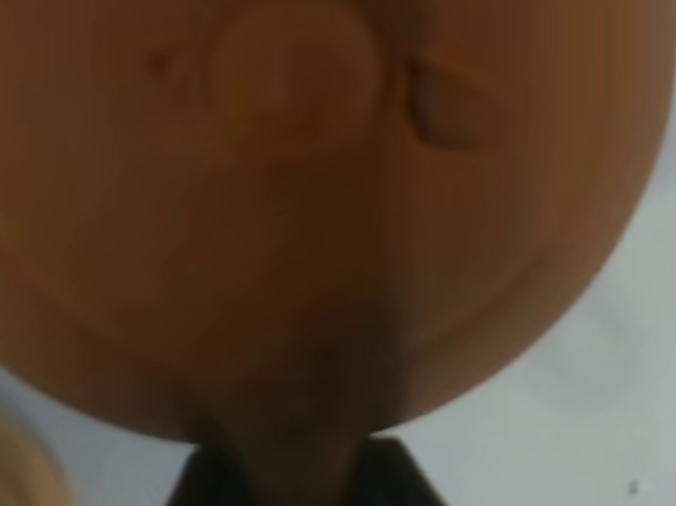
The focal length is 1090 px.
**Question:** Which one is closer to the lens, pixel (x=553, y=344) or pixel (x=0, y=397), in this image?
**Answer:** pixel (x=0, y=397)

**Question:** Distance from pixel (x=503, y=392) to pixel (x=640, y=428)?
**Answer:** ~44 mm

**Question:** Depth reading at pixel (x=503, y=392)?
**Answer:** ~231 mm

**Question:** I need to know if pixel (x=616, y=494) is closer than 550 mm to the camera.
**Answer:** yes

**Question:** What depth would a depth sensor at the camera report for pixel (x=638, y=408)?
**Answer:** ~255 mm

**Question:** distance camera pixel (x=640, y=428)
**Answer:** ~257 mm

